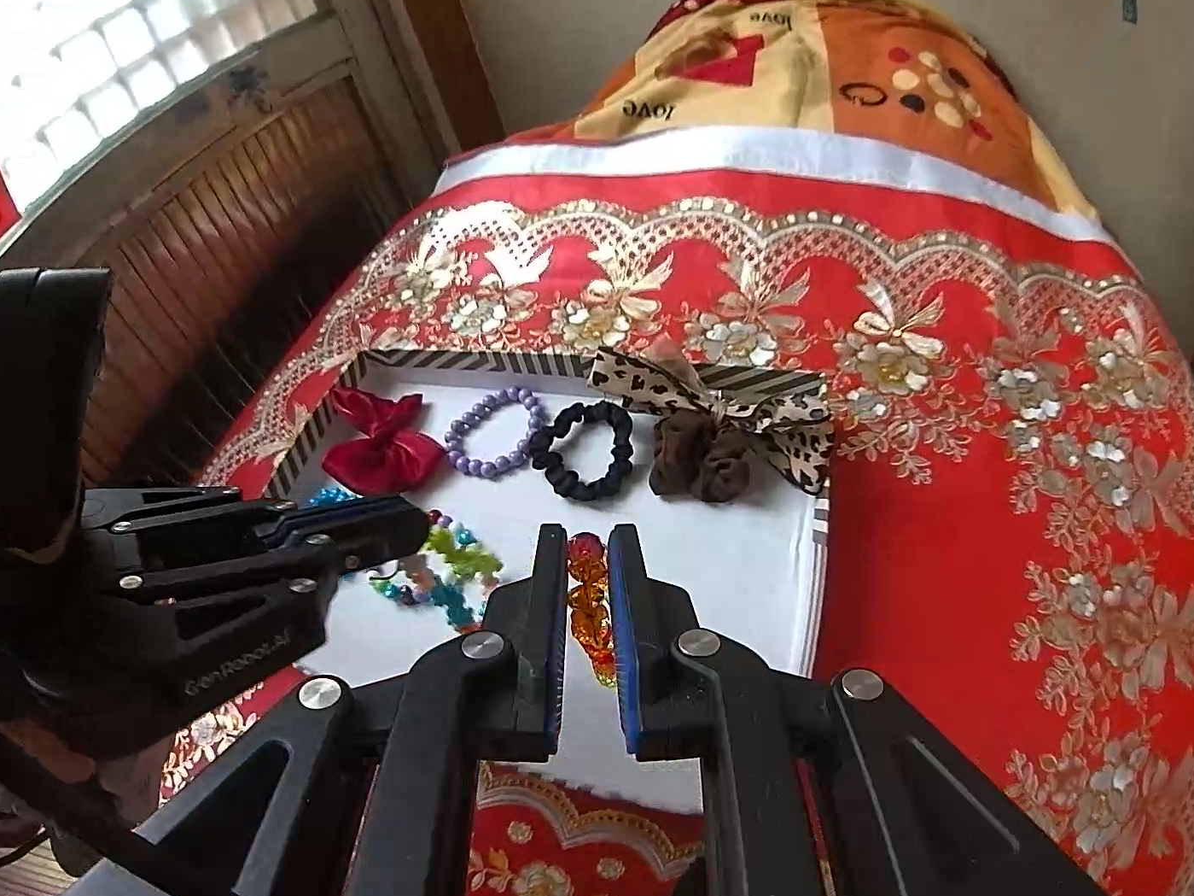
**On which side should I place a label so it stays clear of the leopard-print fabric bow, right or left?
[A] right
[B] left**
B

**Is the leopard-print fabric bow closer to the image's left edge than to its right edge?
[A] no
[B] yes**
A

